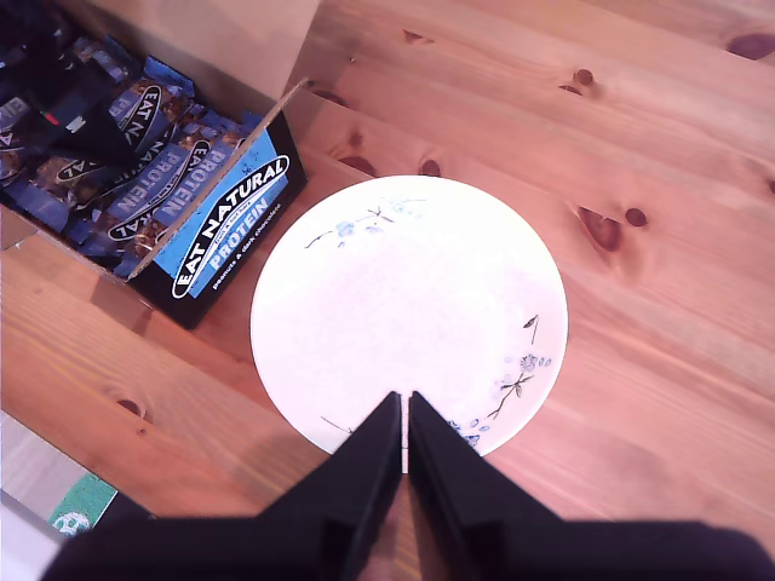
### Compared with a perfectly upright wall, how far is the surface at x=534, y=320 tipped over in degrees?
46

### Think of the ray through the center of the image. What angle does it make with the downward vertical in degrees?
23

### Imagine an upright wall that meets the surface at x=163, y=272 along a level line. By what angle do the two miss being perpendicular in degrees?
88

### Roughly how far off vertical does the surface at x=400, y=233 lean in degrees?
74

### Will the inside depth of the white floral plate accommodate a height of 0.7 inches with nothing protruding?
Yes

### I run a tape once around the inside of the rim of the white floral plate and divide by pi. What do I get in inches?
7.0

